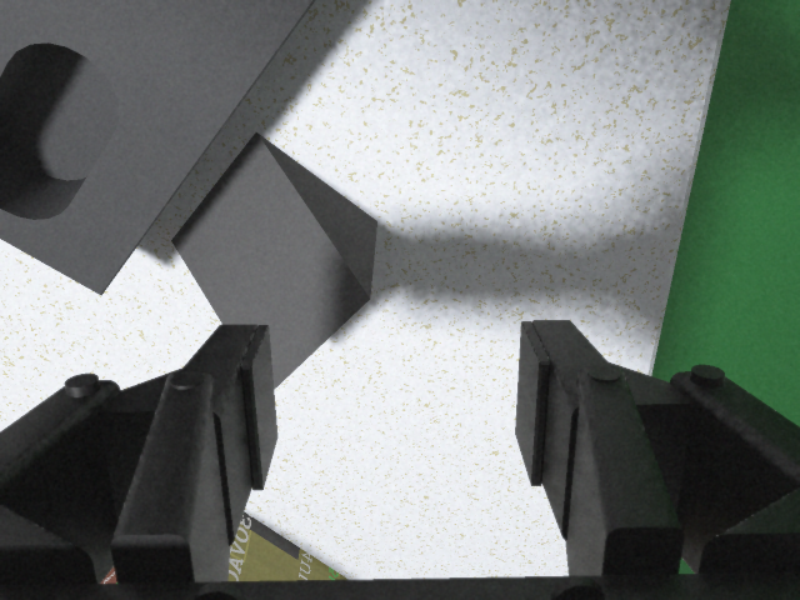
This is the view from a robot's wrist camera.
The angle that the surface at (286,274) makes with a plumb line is 49°.
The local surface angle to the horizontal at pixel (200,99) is 0°.
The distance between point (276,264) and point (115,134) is 5 centimeters.
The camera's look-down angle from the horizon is 53°.
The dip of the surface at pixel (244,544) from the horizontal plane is 90°.
